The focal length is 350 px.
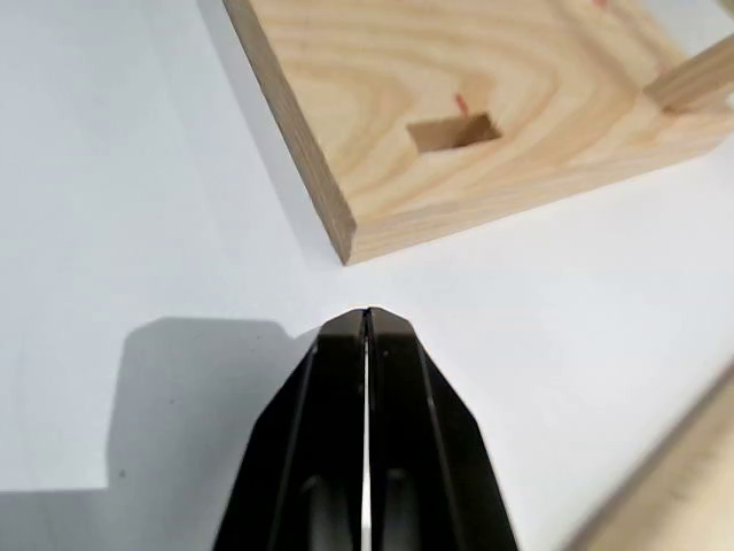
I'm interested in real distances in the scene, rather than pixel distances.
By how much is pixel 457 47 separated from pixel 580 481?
0.184m

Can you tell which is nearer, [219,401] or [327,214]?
[219,401]

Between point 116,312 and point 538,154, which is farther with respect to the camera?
point 538,154

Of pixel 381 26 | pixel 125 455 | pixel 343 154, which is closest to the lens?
pixel 125 455

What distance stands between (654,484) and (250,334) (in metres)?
0.160

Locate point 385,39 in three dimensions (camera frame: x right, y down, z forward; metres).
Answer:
(0.008, -0.107, 0.146)

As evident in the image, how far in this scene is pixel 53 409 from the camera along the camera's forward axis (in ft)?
0.317

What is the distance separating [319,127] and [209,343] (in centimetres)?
8.2

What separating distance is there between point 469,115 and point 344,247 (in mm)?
76

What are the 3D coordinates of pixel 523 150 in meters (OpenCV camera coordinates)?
(0.064, -0.059, 0.141)

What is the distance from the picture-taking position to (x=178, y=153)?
0.442 ft

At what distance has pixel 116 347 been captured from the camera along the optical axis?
105 mm

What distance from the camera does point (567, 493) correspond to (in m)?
0.124

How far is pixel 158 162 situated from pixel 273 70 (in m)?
0.056

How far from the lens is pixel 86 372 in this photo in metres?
0.101

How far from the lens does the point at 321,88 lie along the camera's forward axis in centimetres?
12.9

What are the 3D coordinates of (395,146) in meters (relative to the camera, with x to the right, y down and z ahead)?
(0.010, -0.054, 0.126)

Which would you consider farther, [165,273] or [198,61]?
[198,61]

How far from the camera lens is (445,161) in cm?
12.9

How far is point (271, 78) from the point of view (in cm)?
14.0

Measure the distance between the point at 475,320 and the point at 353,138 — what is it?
0.084 m

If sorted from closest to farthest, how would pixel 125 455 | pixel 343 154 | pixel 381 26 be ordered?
1. pixel 125 455
2. pixel 343 154
3. pixel 381 26

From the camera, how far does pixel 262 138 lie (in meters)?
0.146
